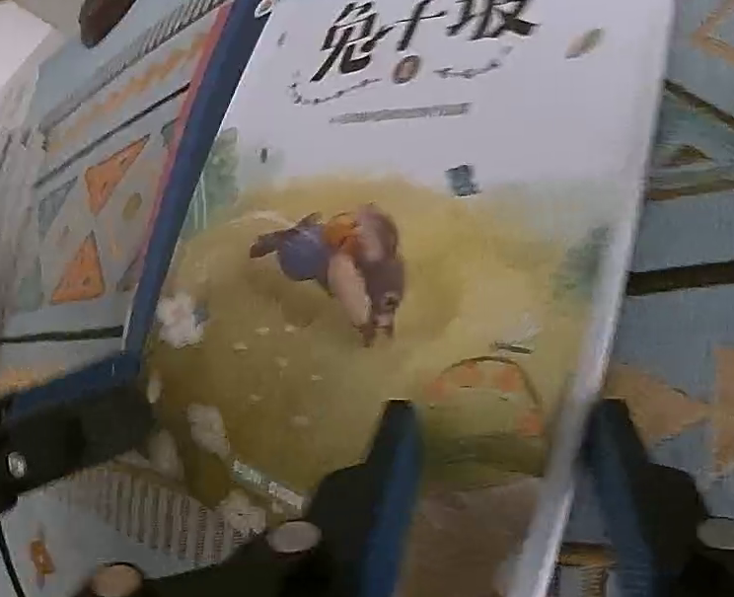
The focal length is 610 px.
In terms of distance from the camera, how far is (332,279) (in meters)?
0.172

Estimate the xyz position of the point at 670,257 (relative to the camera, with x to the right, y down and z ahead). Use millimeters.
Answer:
(65, -9, 120)

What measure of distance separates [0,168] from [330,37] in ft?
1.194

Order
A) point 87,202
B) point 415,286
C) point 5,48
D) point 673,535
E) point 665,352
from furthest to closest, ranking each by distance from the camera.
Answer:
1. point 5,48
2. point 87,202
3. point 415,286
4. point 665,352
5. point 673,535

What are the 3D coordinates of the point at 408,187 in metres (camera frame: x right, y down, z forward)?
(0.011, -0.030, 0.164)

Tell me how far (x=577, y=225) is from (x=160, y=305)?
0.163m

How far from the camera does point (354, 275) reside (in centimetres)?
16.7

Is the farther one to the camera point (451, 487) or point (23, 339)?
point (23, 339)

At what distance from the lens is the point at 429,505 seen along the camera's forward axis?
13.6 cm

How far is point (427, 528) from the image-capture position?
136 mm

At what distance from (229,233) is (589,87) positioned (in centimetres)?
13.0

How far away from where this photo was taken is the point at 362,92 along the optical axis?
18.7 cm

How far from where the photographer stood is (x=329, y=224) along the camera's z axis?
0.179 metres

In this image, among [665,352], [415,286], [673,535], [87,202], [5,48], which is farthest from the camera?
[5,48]

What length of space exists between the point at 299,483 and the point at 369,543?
0.279 feet

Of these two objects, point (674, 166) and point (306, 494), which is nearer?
point (674, 166)

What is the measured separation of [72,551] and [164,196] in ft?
0.587

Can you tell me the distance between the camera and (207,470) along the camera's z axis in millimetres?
189

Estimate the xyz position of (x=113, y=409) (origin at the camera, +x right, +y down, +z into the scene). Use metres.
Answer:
(-0.070, 0.030, 0.154)

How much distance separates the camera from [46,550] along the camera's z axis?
0.284 metres

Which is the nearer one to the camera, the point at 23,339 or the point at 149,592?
the point at 149,592

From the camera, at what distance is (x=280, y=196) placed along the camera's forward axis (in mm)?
198

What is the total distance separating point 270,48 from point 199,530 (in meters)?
0.184
